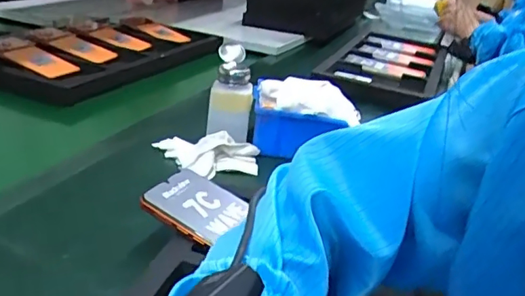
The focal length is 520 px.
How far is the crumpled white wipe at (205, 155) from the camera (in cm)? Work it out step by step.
Edge pixels: (165, 157), (258, 149)
Actual size ≈ 11.0 cm
Size in pixels = sqrt((258 - 165)^2 + (157 - 149)^2) = 93 px
Distance from the camera = focal length * actual size / size in pixels = 520 * 11.0 / 93 = 61.5 cm
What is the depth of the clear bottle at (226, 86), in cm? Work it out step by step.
Edge pixels: (241, 44), (227, 133)
Actual size ≈ 11.0 cm
Size in pixels = sqrt((241 - 227)^2 + (133 - 44)^2) = 90 px
Distance from the camera = focal length * actual size / size in pixels = 520 * 11.0 / 90 = 63.6 cm
